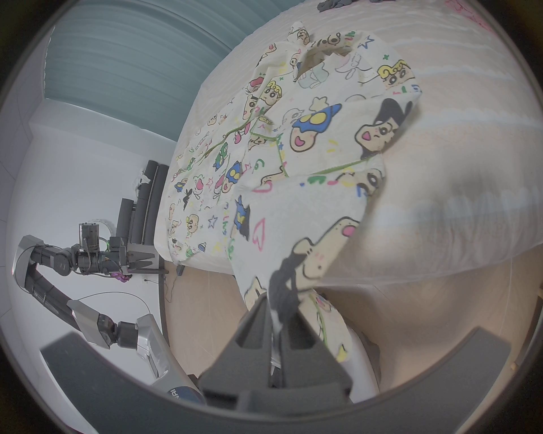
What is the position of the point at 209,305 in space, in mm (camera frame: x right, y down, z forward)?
(-456, 648, 928)

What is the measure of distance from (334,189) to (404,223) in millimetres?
60

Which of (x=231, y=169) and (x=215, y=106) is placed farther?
(x=215, y=106)

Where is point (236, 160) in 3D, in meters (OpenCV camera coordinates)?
(-0.055, -0.089, 0.218)

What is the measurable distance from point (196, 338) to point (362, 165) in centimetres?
158.5

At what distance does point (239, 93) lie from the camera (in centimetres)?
27.6

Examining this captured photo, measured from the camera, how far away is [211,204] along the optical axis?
0.24m

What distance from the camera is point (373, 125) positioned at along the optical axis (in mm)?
86

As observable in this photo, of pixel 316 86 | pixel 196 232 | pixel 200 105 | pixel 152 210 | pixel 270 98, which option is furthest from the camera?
pixel 152 210

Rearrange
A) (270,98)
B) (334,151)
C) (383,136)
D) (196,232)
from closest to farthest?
(383,136) < (334,151) < (270,98) < (196,232)

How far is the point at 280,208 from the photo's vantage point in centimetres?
9.7

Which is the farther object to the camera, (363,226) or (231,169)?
(231,169)

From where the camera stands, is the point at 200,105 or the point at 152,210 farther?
the point at 152,210

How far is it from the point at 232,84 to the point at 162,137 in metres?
2.23

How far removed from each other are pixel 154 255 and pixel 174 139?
72.23 inches

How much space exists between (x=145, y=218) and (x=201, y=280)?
51.84 inches

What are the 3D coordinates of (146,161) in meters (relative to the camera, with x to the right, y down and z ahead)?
(-1.794, -0.797, 1.605)

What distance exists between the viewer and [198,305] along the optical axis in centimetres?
103.3

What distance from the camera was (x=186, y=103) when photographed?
1400mm

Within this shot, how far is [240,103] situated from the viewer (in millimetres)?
259

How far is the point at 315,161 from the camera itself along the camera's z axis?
0.12 m

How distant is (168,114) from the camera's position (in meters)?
1.45

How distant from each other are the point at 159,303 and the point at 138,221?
1215mm
